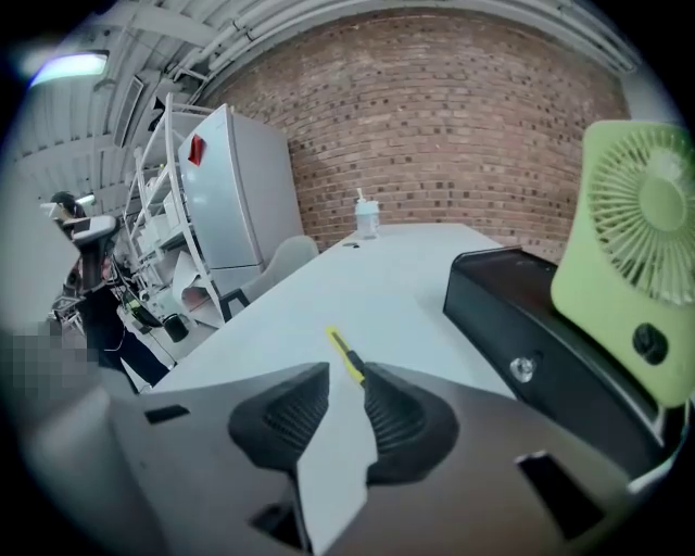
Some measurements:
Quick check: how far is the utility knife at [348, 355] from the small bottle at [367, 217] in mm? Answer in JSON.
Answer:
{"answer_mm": 562}
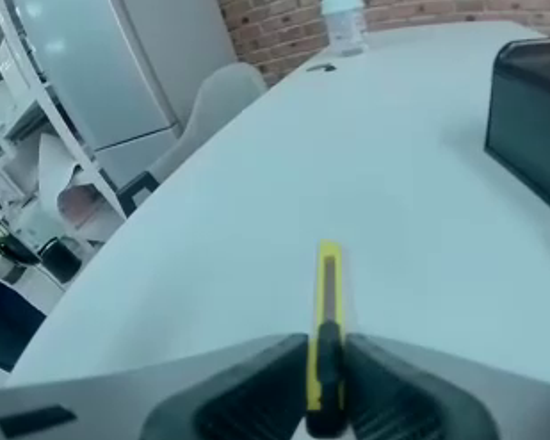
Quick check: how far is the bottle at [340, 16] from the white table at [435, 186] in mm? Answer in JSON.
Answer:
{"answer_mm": 533}
